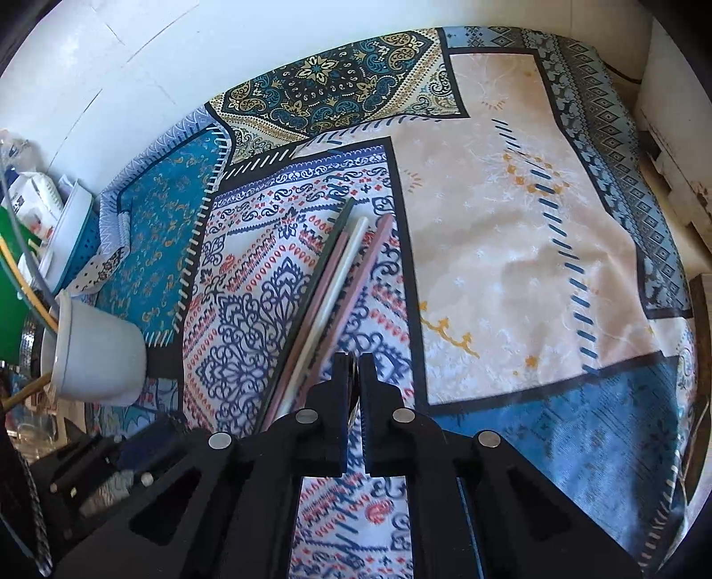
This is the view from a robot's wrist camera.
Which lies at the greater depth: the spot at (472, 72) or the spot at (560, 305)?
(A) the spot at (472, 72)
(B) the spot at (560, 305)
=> A
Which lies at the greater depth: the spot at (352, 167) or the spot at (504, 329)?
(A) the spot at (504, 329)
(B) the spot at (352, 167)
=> B
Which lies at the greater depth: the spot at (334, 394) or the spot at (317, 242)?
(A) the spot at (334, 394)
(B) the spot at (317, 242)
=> B
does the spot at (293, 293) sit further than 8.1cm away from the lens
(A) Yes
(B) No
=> A
